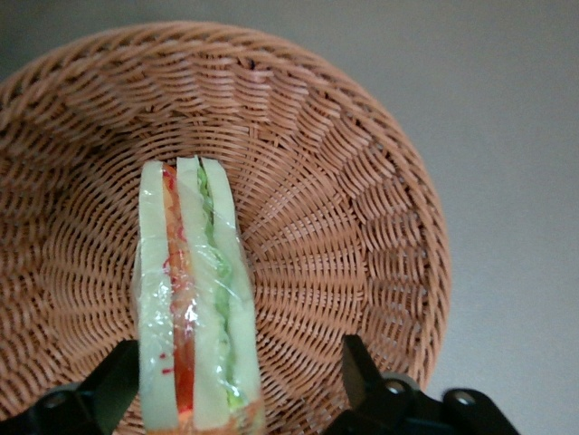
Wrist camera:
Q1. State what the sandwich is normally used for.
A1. It is normally eaten as a light meal or snack.

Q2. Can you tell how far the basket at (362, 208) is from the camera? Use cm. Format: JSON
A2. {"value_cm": 23.3}

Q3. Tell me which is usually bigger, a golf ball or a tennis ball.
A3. A tennis ball is bigger than a golf ball.

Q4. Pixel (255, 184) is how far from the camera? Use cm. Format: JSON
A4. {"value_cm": 23.3}

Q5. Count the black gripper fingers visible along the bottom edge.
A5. Two fingers

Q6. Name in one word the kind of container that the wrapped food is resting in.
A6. Basket

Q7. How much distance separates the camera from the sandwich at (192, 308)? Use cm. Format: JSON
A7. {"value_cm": 14.4}

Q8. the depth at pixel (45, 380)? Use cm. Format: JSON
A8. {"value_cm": 21.8}

